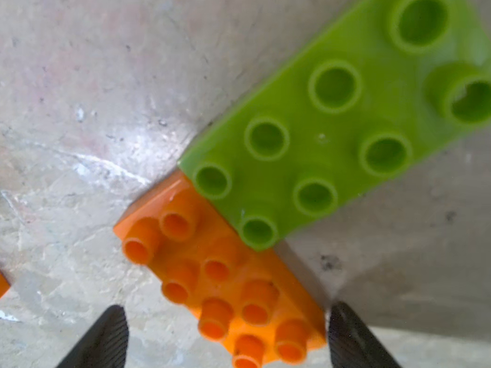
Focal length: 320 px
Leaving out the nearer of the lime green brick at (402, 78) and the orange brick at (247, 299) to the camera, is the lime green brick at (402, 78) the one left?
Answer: No.
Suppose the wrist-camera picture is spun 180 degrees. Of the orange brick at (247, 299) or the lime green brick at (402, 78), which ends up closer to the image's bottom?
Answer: The lime green brick.
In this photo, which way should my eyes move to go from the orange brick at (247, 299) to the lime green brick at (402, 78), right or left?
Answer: Right.
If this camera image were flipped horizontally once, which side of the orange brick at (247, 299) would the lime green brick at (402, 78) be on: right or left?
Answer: Left.
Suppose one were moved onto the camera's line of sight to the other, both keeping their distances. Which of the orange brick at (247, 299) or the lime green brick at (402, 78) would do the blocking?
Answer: The lime green brick.
